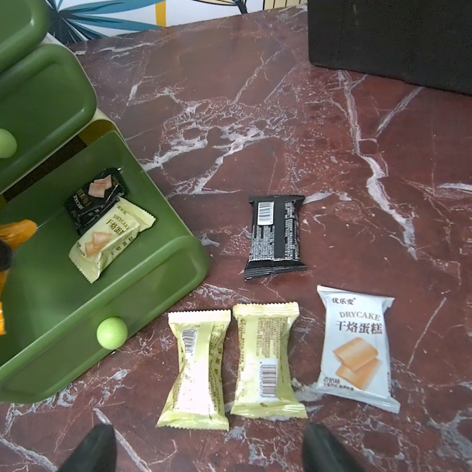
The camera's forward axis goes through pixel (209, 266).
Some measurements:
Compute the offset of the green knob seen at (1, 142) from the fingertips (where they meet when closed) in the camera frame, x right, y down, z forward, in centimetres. (-18.6, -15.1, 18.5)
